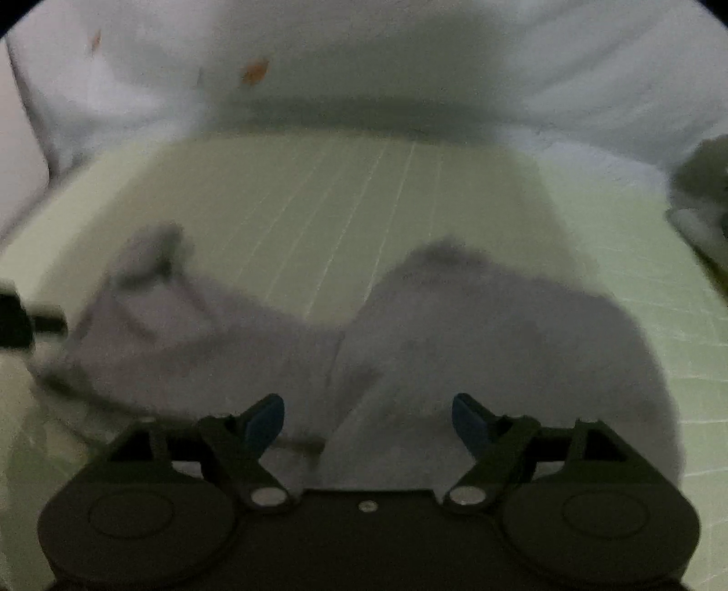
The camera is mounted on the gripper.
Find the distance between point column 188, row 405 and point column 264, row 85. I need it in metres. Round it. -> approx. 0.47 meters
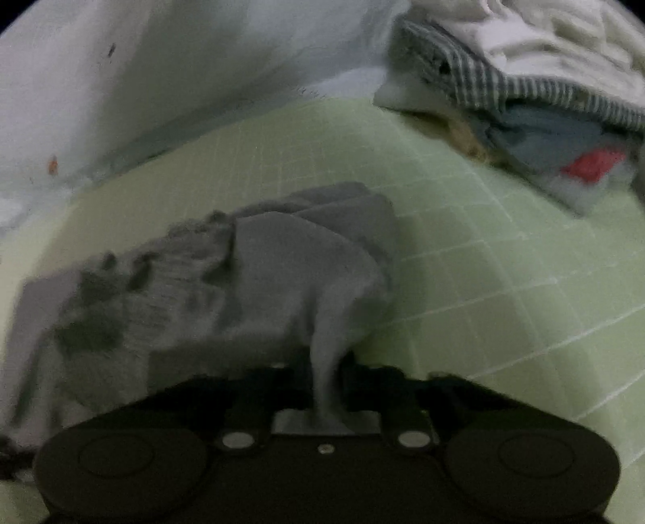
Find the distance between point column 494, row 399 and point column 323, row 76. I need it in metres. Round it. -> approx. 0.56 meters
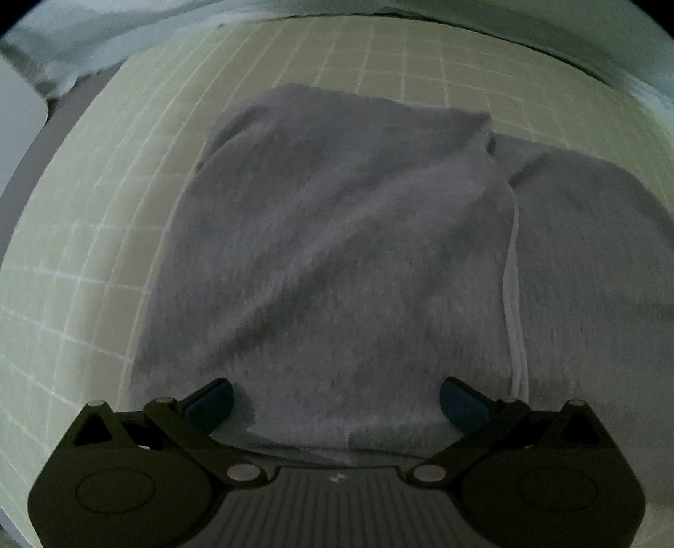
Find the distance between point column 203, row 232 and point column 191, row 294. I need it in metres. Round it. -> approx. 0.04 meters
